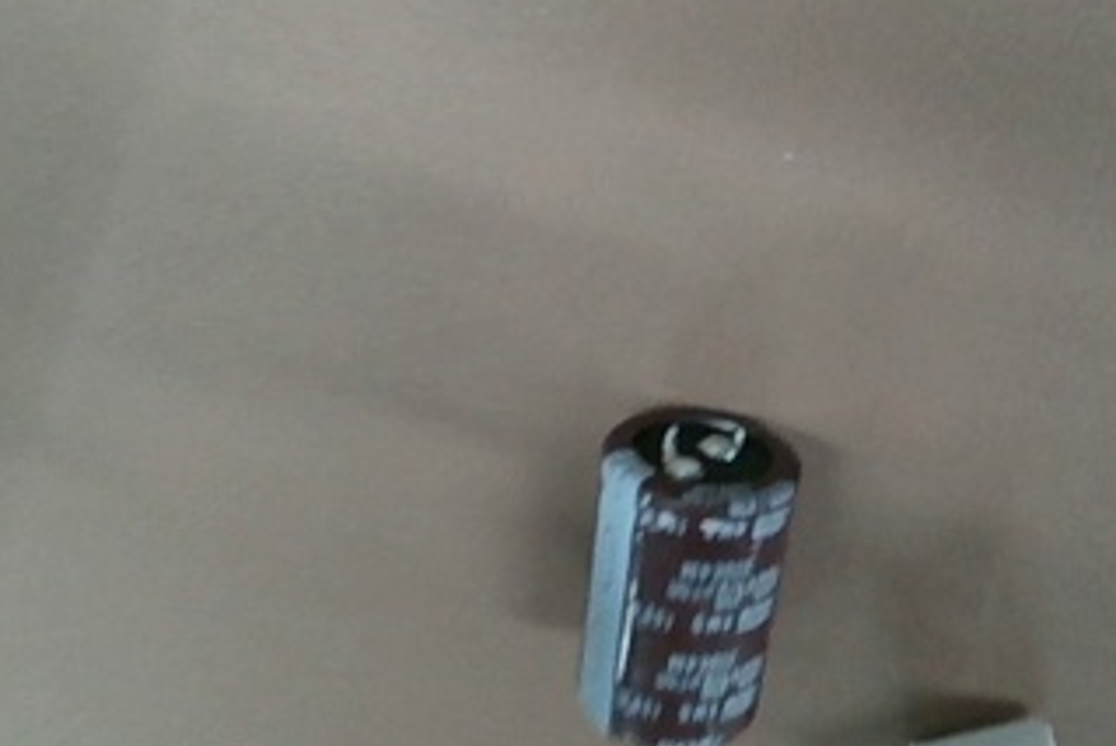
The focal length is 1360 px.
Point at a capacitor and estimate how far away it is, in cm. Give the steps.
Pixel: (701, 485)
Edges: (593, 572), (773, 592)
Size in pixels = sqrt((773 - 593)^2 + (592 - 572)^2) = 181 px
True size ≈ 2.7 cm
Depth = focal length * true size / size in pixels = 1360 * 2.7 / 181 = 20.3 cm
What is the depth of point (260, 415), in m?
0.225
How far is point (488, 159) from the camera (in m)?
0.206
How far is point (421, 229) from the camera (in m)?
0.211
